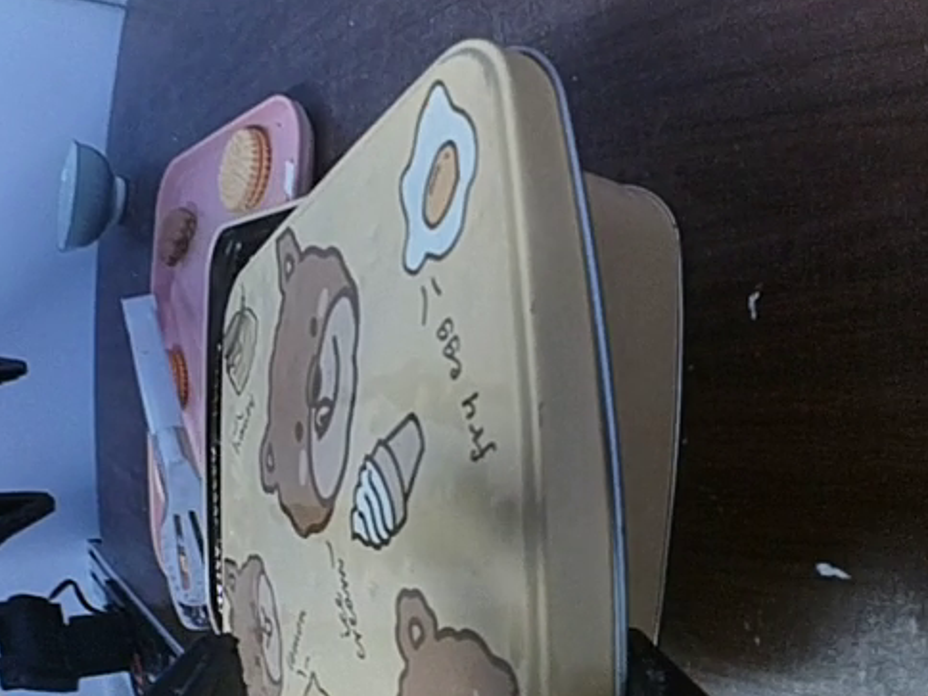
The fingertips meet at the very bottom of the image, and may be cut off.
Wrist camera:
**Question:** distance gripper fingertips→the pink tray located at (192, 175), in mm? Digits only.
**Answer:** 413

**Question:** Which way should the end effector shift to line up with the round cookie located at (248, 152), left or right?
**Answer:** left

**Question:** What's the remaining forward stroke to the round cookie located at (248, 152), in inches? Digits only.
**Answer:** 11.3

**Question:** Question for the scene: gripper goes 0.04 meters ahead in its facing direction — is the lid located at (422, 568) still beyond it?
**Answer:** no

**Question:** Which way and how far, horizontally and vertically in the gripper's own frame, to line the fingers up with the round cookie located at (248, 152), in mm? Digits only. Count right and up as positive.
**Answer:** -90, 34

